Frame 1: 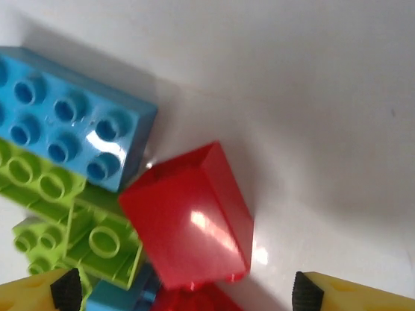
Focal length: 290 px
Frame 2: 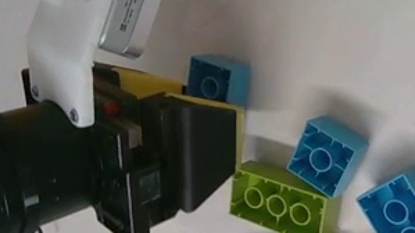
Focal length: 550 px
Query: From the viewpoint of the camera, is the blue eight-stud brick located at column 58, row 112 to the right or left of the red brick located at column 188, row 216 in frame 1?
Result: left
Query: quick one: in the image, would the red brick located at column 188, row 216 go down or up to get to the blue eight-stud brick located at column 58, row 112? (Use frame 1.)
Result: up
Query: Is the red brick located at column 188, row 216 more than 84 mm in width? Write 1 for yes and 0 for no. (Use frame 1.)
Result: 0
